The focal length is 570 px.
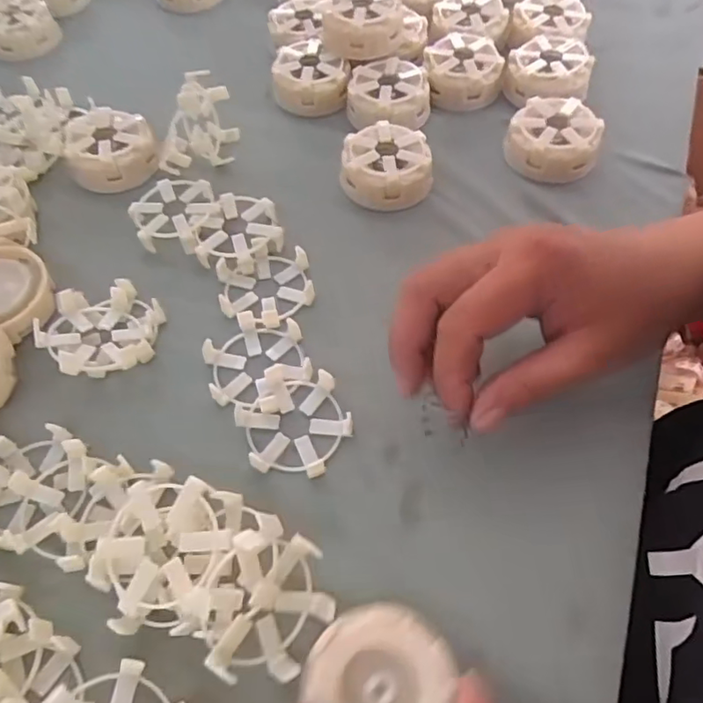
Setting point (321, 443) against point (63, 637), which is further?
point (321, 443)

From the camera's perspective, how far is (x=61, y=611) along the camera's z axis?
0.256 metres

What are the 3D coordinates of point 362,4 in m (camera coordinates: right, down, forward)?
(0.008, -0.257, 0.425)

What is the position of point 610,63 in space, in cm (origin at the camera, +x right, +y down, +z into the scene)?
(21.6, -24.1, 48.2)

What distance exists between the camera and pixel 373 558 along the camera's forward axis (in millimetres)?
271

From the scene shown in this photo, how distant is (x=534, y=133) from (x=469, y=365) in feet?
0.752

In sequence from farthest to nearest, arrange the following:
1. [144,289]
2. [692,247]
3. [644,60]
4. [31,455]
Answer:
1. [644,60]
2. [144,289]
3. [31,455]
4. [692,247]

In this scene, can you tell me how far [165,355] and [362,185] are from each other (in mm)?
168

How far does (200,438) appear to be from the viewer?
0.995 ft

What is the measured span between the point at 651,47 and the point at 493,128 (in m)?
0.181

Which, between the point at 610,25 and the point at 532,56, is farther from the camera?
the point at 610,25

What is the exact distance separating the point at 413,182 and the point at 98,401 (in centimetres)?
23.7

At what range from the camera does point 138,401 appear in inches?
12.35

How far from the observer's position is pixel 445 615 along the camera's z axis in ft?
0.847

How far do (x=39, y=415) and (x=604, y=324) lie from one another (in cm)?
28.6

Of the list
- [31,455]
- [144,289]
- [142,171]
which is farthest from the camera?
[142,171]

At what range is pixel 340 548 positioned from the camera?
272mm

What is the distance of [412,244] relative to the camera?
1.235ft

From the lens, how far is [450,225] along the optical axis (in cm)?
38.4

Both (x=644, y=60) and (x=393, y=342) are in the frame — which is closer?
(x=393, y=342)

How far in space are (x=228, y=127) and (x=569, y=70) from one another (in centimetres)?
25.3

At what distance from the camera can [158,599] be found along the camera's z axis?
0.247m

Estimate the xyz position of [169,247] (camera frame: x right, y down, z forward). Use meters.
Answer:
(-0.117, -0.067, 0.365)
